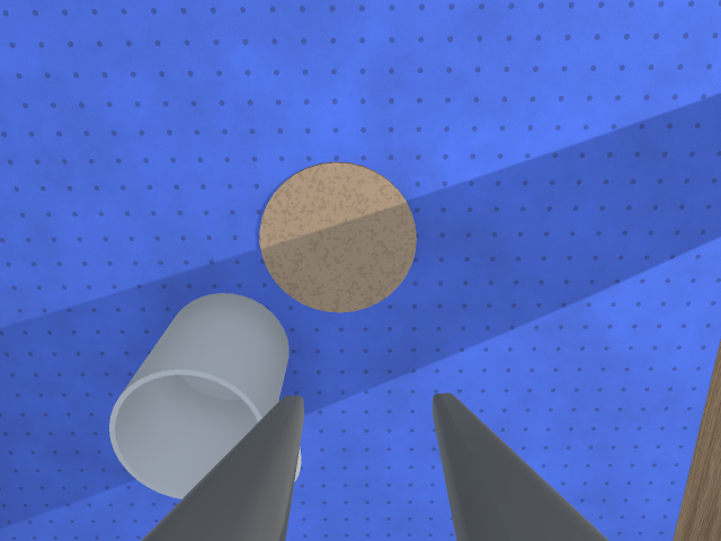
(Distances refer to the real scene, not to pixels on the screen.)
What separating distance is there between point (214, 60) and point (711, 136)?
30.2cm

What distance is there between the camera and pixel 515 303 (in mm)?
391

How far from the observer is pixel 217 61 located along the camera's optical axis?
0.336 meters

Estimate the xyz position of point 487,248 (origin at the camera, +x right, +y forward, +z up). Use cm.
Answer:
(8.3, 37.7, 1.4)

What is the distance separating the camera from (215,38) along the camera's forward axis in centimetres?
33.2

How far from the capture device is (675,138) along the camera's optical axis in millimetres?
351

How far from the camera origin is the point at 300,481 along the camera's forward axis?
446 millimetres

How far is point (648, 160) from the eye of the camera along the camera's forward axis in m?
0.356

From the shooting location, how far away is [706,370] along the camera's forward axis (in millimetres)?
409

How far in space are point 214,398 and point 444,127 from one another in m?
0.245

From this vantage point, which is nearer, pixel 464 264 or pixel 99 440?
pixel 464 264

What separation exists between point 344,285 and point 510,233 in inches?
4.49

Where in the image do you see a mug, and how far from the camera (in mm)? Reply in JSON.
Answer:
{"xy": [198, 410], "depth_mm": 395}

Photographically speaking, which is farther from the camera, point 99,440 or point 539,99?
point 99,440

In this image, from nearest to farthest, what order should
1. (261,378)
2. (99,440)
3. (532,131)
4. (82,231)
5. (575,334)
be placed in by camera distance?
1. (261,378)
2. (532,131)
3. (82,231)
4. (575,334)
5. (99,440)

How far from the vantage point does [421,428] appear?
0.428 meters

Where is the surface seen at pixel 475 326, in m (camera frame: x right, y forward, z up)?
(0.080, 0.397, -0.038)

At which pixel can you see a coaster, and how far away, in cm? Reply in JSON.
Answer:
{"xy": [338, 237], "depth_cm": 37.0}

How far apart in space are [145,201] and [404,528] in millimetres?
319
